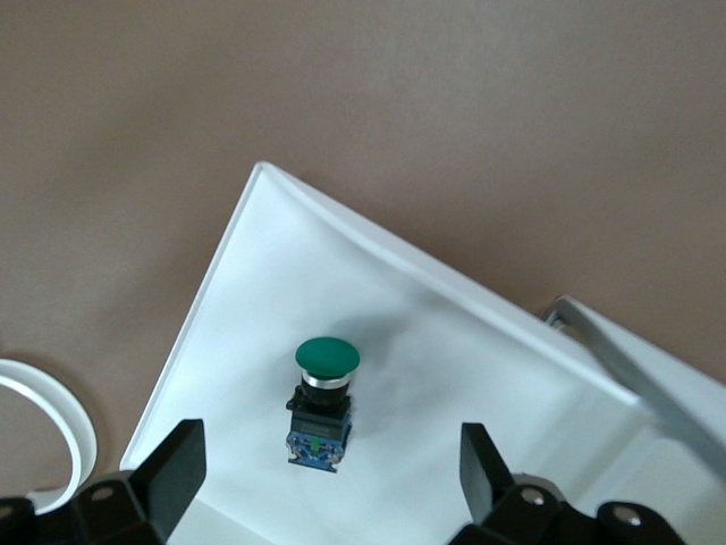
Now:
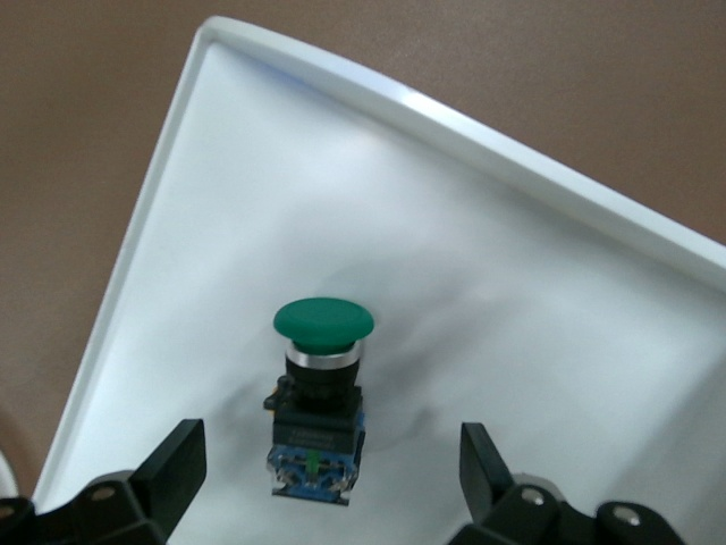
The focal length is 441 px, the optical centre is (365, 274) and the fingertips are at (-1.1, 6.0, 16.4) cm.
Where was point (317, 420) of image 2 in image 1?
[319, 418]
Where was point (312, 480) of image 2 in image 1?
[314, 455]
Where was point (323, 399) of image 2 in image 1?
[324, 406]
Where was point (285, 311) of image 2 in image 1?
[302, 349]
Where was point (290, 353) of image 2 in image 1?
[305, 376]
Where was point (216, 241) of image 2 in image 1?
[258, 294]
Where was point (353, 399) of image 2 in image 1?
[344, 405]
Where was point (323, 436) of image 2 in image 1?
[323, 429]
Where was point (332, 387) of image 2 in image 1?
[330, 399]
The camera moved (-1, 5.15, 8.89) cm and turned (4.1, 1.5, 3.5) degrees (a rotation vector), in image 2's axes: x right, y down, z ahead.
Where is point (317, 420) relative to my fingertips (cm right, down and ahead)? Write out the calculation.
Match in image 1: (319, 418)
Lens distortion: small
Corrected for the turn = (319, 418) rotated by (-4.1, -1.5, -3.5) degrees = (316, 457)
Disparity in y = 457 - 420 = 37 px
Pixels from centre = 457 - 274 = 183 px
Depth = (focal length * move down - pixels from centre * move ahead) / disparity = (441 * 5.15 - 183 * 8.89) / 37 = (2271.15 - 1626.87) / 37 = 644.28 / 37 = 17.4 cm
Right of the camera = (x - centre x) * depth / focal length = (317 - 365) * 17.4 / 441 = -1.9 cm
Down from the camera = (y - centre y) * depth / focal length = (420 - 274) * 17.4 / 441 = 5.8 cm
Offset = (right, down, depth) - fingertips = (-1.9, 5.8, 17.4) - (-1.1, 6.0, 16.4) = (-0.8, -0.2, 1.0) cm
Between the fingers? maybe
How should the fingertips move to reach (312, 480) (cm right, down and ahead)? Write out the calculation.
Match in image 1: (314, 455)
Lens distortion: small
Corrected for the turn = (314, 455) rotated by (-4.1, -1.5, -3.5) degrees = (313, 497)
Disparity in y = 497 - 480 = 17 px
Pixels from centre = 497 - 274 = 223 px
Depth = (focal length * move down - pixels from centre * move ahead) / disparity = (441 * 5.15 - 223 * 8.89) / 17 = (2271.15 - 1982.47) / 17 = 288.68 / 17 = 17.0 cm
Right of the camera = (x - centre x) * depth / focal length = (312 - 365) * 17.0 / 441 = -2.0 cm
Down from the camera = (y - centre y) * depth / focal length = (480 - 274) * 17.0 / 441 = 7.9 cm
Offset = (right, down, depth) - fingertips = (-2.0, 7.9, 17.0) - (-1.1, 6.0, 16.4) = (-0.9, 1.9, 0.6) cm
Between the fingers? no
